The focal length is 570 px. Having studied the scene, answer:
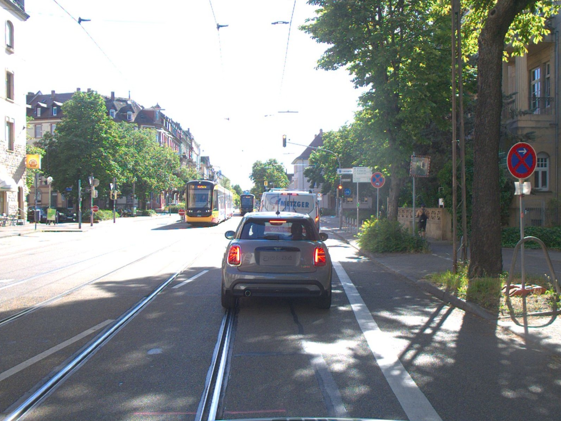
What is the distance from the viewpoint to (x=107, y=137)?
200 ft

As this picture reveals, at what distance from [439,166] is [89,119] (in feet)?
151

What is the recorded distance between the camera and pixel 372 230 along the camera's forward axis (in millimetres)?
21251

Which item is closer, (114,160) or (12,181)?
(12,181)

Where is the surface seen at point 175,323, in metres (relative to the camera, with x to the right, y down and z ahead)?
(-1.39, 1.42, 7.50)

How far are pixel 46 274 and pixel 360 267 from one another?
7.95m

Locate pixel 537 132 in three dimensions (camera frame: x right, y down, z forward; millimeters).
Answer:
(12375, -3563, 27093)

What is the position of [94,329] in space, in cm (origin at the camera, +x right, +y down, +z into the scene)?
(-234, 143, 715)

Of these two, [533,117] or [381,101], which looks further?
[533,117]

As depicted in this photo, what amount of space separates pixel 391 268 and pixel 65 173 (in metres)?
52.3

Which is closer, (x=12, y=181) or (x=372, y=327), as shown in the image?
(x=372, y=327)

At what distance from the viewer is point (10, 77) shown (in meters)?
41.4

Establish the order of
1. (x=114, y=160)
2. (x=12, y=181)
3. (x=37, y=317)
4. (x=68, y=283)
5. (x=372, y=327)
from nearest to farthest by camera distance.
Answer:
(x=372, y=327)
(x=37, y=317)
(x=68, y=283)
(x=12, y=181)
(x=114, y=160)

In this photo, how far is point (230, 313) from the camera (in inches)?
333

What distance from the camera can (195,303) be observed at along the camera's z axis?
905cm

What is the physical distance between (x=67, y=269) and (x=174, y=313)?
23.1ft

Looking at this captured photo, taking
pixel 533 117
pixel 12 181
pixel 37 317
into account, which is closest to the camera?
pixel 37 317

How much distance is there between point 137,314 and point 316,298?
2.82 meters

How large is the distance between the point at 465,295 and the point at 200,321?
488 cm

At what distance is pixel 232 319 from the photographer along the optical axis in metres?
8.00

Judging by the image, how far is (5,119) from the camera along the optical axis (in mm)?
40071

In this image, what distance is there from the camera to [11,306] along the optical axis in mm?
8889

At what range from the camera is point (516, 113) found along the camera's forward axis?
2723 cm
